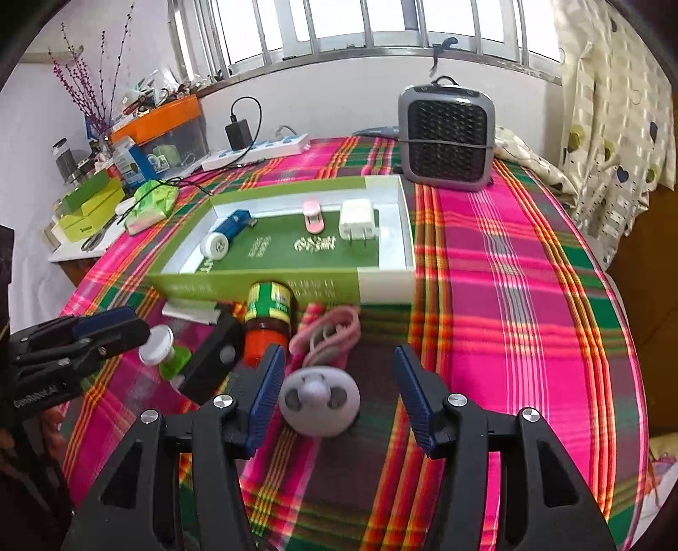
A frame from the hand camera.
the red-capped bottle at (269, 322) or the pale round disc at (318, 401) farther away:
the red-capped bottle
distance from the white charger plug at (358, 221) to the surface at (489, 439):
20.1 cm
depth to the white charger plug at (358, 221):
22.9 cm
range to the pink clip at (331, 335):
16.5 cm
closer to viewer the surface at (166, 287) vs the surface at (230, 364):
the surface at (230, 364)
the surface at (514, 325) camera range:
15.5 cm
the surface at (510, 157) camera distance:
35.1 cm
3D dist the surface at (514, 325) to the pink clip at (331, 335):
13.2 cm
